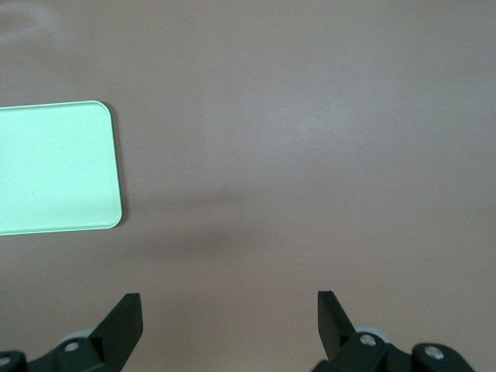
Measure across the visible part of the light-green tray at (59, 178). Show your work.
Actual size ≈ 26.6 cm
Edge pixels: (53, 104), (61, 230)
Apparent size = √((61 − 53)² + (230 − 104)²) = 126 px
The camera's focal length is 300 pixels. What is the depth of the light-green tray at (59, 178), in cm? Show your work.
Depth = focal length × actual size ÷ apparent size = 300 × 26.6 ÷ 126 = 63.3 cm
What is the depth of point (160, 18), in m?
0.592
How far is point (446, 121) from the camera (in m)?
0.604
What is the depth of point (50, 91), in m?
0.614
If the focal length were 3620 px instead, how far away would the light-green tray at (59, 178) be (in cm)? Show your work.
Depth = focal length × actual size ÷ apparent size = 3620 × 26.6 ÷ 126 = 764.2 cm
